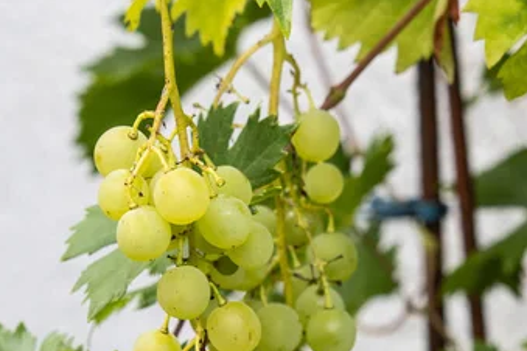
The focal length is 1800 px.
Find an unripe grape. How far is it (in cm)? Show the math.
Pixel: (181, 196)
Edge pixels: (165, 173), (198, 219)
Size in the image = sqrt((198 - 165)^2 + (219 - 173)^2) = 57 px
Real size: about 1.7 cm
Depth = focal length * real size / size in the image = 1800 * 1.7 / 57 = 53.7 cm
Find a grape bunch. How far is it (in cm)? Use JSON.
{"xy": [244, 323], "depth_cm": 58.3}
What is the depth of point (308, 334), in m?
0.657
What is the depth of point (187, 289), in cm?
56.4
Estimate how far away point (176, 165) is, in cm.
56.1
